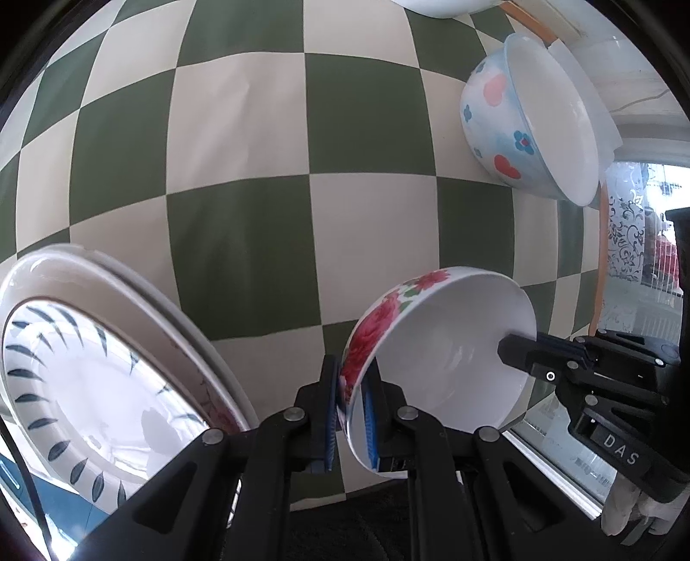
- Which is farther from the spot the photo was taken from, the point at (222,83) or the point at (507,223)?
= point at (507,223)
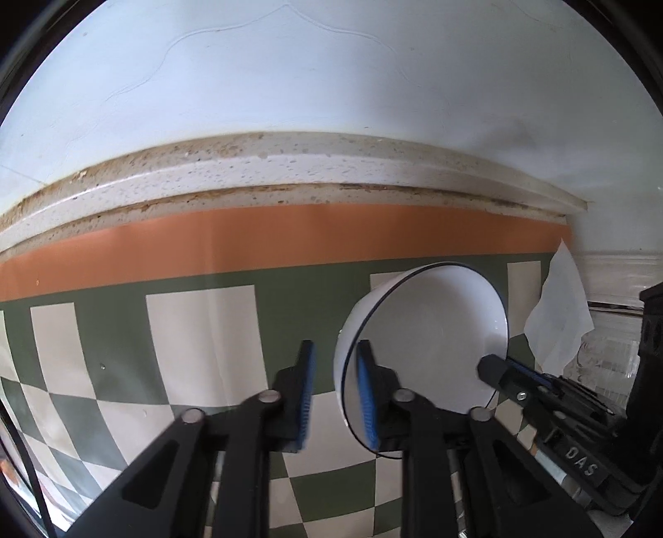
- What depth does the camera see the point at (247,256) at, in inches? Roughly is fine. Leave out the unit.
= 6
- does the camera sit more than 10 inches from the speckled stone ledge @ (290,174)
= nope
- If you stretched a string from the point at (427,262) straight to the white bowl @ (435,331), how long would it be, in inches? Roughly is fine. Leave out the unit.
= 2
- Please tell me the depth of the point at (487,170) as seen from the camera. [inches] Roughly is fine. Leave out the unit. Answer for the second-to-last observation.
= 6
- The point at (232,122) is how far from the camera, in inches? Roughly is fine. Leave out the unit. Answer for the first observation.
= 4
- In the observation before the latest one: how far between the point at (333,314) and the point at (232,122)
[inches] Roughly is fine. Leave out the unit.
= 4
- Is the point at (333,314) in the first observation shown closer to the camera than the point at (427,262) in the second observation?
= yep
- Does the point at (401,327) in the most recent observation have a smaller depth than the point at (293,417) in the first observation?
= nope
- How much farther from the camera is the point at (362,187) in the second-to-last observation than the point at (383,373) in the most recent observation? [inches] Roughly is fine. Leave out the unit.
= 1
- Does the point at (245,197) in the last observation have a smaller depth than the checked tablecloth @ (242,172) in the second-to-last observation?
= nope
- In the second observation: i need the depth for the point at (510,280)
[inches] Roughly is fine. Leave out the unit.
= 8
